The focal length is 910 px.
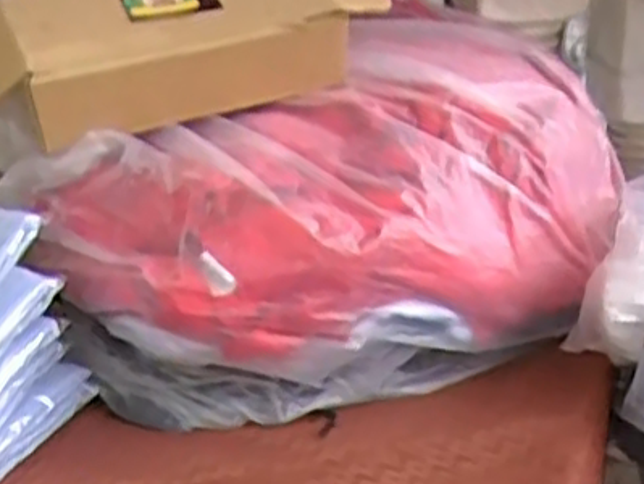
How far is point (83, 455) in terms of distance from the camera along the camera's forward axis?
747mm

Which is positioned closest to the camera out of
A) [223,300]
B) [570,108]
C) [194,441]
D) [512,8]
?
[223,300]

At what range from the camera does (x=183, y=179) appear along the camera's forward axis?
28.43 inches

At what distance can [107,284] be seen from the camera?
0.70 m

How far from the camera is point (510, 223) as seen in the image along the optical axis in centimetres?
77.3

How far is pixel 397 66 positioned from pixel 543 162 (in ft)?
0.53

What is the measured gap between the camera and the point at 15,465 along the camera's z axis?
72.8cm

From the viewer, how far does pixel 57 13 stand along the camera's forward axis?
0.77 metres

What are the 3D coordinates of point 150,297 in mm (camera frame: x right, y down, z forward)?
(-125, 41, 675)

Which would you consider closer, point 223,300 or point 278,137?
point 223,300

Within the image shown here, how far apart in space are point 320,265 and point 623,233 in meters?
0.26

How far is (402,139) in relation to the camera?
2.480ft

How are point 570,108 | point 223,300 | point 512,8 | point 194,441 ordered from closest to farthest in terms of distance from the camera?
1. point 223,300
2. point 194,441
3. point 570,108
4. point 512,8

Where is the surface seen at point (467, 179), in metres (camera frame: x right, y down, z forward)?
(0.121, -0.052, 0.757)

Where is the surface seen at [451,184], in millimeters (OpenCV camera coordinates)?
(106, -47, 748)

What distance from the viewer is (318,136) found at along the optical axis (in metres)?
0.77

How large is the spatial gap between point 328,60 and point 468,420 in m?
0.34

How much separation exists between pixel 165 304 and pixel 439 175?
0.803 ft

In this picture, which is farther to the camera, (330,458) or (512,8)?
(512,8)

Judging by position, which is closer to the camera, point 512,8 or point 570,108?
point 570,108

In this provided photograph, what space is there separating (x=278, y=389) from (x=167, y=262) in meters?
0.15

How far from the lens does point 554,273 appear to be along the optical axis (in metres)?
0.80

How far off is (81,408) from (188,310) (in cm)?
17.4
